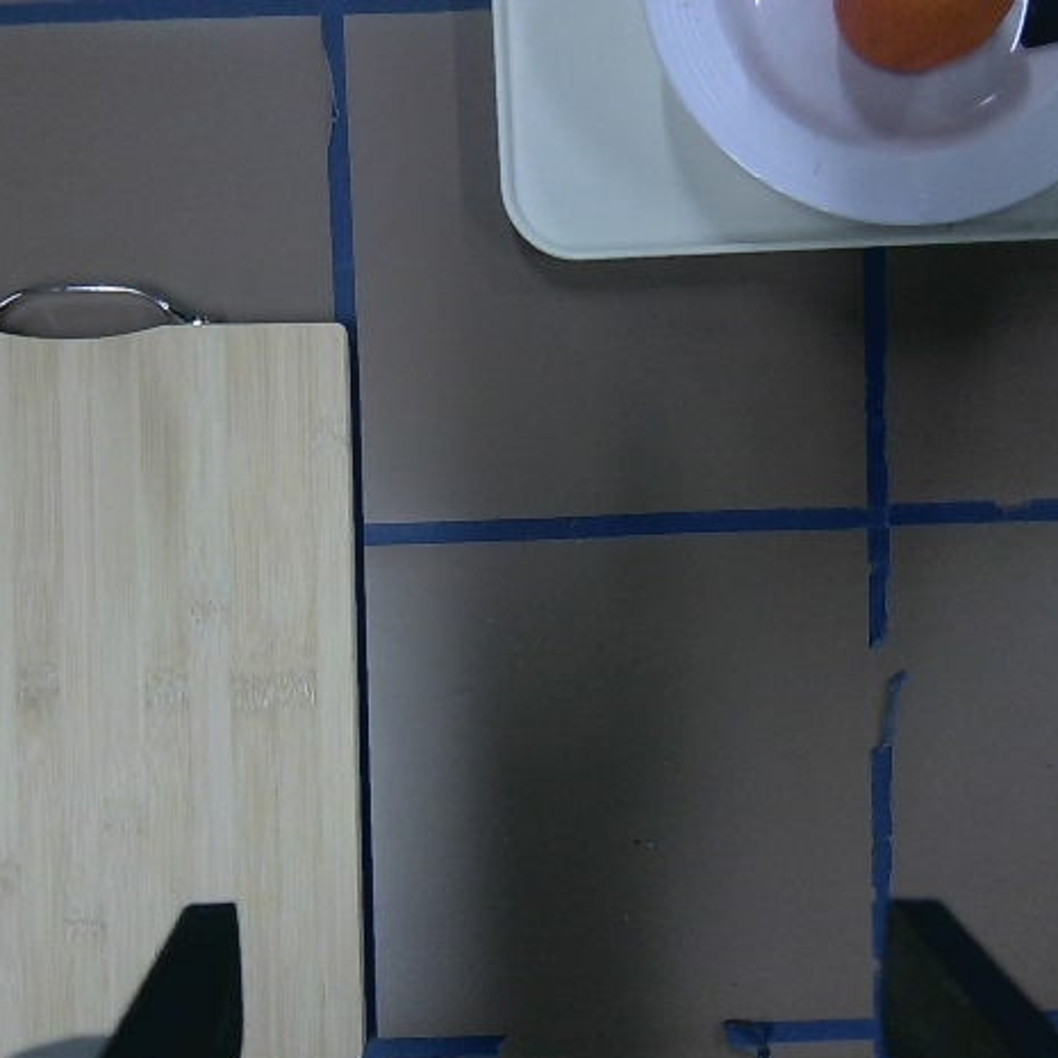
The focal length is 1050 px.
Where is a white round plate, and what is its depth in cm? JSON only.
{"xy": [956, 142], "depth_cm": 47.7}
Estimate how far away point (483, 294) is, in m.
0.480
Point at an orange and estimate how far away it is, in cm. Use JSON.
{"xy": [906, 35], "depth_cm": 43.8}
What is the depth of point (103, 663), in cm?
47.3
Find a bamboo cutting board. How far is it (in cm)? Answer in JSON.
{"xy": [83, 544], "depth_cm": 47.1}
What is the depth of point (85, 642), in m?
0.472
